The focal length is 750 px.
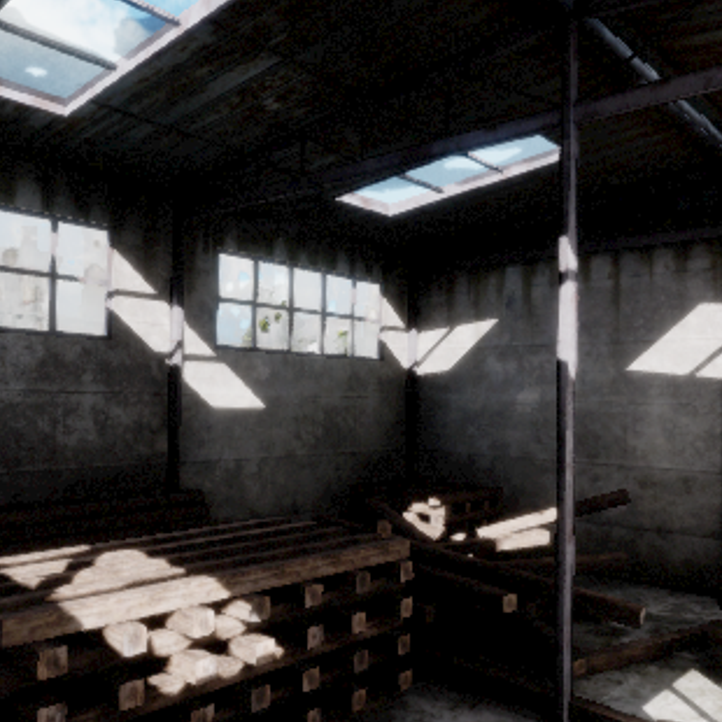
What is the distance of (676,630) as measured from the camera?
13.1 meters

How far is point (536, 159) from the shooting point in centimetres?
1496

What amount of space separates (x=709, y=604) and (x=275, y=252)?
11.3 metres

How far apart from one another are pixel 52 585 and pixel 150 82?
23.0 feet

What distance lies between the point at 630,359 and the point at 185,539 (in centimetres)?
1109

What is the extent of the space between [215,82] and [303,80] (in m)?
1.26

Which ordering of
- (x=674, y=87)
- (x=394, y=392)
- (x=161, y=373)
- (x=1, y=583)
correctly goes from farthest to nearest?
(x=394, y=392), (x=161, y=373), (x=674, y=87), (x=1, y=583)

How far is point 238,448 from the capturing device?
15588mm

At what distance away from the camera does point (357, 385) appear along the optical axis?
18.6 meters

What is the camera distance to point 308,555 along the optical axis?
8491mm

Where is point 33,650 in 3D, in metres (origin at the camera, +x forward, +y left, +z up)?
(5.66, 2.61, -2.30)

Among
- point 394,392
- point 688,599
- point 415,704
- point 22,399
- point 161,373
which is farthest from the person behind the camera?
point 394,392

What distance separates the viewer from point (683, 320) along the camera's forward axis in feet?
52.7

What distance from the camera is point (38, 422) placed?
12.2 m

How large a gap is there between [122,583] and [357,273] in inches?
500

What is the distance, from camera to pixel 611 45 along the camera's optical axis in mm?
10298

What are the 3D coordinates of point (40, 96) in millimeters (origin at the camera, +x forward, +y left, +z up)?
(10727, 4753, 3883)

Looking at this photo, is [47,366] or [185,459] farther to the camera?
[185,459]

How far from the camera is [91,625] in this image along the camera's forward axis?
6212 mm

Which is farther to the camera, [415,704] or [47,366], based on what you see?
[47,366]

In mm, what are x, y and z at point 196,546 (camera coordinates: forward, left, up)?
(8969, 2050, -2285)

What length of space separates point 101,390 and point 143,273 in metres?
2.37

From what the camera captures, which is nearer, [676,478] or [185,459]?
[185,459]
